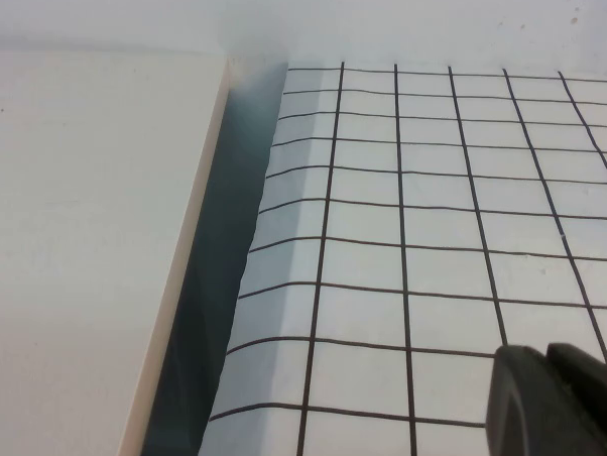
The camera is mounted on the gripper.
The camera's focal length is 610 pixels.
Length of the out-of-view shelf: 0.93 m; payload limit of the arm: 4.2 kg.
Q1. The spot at <41, 36> — depth in centimetres?
A1. 59.9

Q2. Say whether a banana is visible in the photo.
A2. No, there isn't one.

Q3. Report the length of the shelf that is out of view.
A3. 0.93 m

Q4. is the pale board at <83, 248> closer than 70 cm to the camera
Return a boolean.
A4. true

Q5. Find the distance between the pale board at <83, 248> and the spot at <41, 36>. I need it in centimetres.
A5. 30.9

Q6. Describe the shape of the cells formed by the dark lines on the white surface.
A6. The cells are roughly rectangular, four-sided shapes.

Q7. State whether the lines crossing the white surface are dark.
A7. Yes, they are dark.

